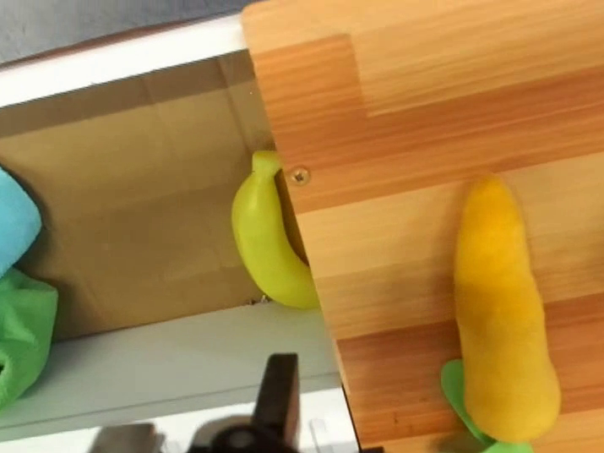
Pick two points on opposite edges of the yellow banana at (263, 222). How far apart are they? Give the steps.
Actual size ≈ 7.5 cm
Edges: (250, 174), (286, 306)
Size in pixels = √((286 - 250)² + (306 - 174)²) = 137 px
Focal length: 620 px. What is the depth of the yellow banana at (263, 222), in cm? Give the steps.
Depth = focal length × actual size / size in pixels = 620 × 7.5 / 137 = 33.9 cm
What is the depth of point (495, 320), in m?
0.230
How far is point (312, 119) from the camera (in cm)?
23.2
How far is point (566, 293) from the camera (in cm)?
25.9
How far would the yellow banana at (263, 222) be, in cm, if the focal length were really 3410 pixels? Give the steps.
Depth = focal length × actual size / size in pixels = 3410 × 7.5 / 137 = 186.7 cm
